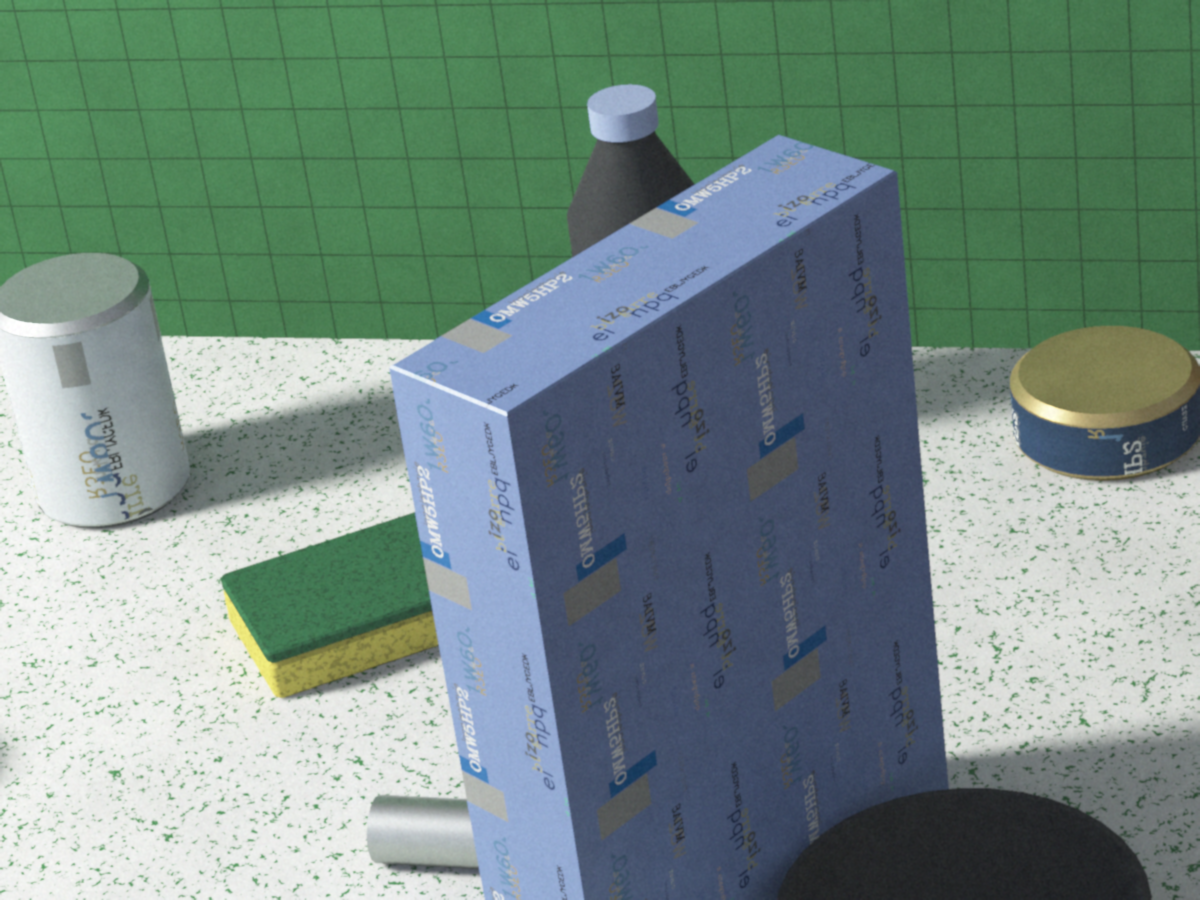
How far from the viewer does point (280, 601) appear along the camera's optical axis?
142.9cm

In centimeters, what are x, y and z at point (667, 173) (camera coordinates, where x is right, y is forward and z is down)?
(3.0, 146.4, -12.2)

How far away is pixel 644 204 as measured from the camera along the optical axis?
145.9cm

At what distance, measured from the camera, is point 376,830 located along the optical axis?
4.236 feet

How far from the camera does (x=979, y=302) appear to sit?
6.308ft

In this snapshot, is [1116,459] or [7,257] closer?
[1116,459]

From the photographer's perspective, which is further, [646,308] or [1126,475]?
[1126,475]

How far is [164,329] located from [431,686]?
0.71 metres

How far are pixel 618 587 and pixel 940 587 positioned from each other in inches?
13.92

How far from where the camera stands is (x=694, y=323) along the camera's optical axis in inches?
42.74

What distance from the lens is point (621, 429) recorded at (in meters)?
1.07

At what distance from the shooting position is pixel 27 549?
1538 millimetres

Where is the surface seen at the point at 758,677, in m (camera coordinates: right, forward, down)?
(0.056, 1.169, 0.080)

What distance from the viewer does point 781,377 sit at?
44.38 inches

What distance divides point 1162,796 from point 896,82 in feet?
2.20

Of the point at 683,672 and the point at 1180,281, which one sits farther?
the point at 1180,281

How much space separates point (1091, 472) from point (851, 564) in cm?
31.1
